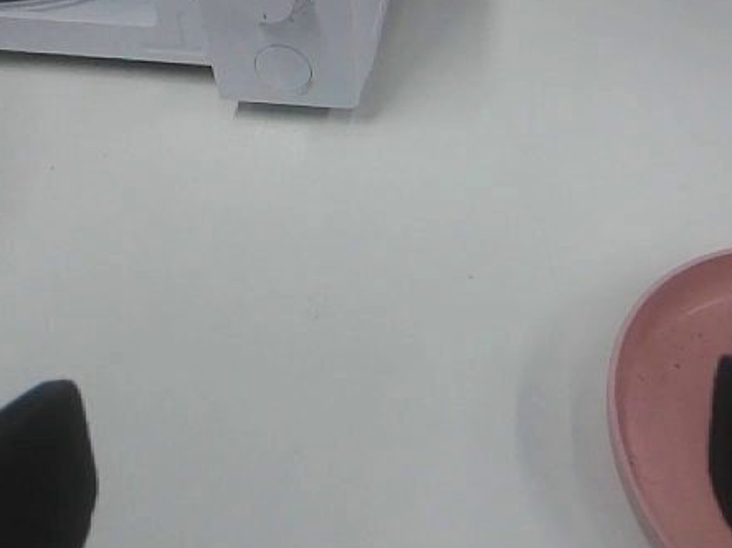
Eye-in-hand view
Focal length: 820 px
Give the pixel coordinates of the round pink plate. If something is missing from the image, reply "none".

(676, 390)

Give the depth of the surface at (30, 18) relative to the camera. (Unit: mm) No need to be exact.

Somewhere near 543 mm.

How far into the scene is the surface at (114, 481), counting from the camera (mm)? No need to be exact.

It's about 382 mm away.

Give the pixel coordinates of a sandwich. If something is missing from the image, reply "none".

none

